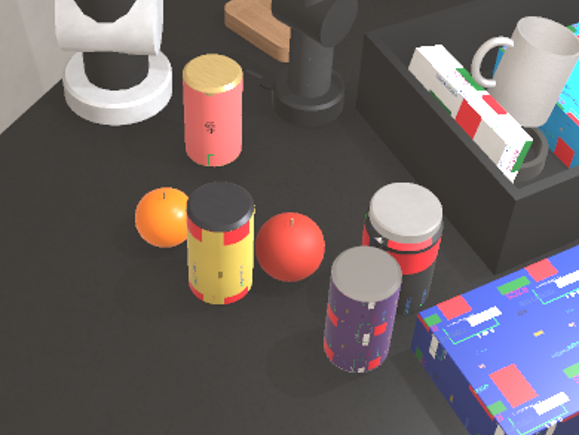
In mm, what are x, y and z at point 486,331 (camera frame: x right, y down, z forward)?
(189, 110, 983)

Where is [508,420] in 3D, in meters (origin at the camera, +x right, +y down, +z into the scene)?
(0.196, 0.182, 0.919)

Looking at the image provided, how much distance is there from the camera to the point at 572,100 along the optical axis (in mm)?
1206

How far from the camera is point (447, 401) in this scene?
100.0 centimetres

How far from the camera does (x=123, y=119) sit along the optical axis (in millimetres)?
1232

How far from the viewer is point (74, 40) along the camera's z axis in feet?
3.822

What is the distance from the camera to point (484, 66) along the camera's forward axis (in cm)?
133.0

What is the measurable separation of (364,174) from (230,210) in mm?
259

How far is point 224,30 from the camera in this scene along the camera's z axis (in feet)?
4.516

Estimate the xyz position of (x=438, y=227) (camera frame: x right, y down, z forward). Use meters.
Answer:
(0.146, 0.010, 0.994)

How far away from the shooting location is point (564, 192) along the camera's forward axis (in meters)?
1.058

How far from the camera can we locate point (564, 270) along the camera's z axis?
1037mm

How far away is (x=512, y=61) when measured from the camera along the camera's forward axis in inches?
44.70
